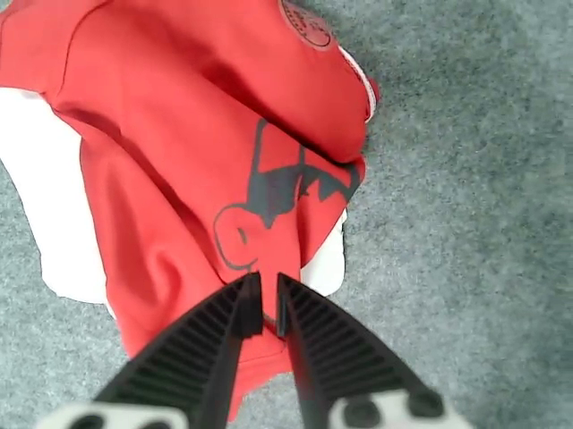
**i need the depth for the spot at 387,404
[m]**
0.074 m

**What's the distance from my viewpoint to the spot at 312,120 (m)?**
0.180 m

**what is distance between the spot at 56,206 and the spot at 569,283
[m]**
0.281 m

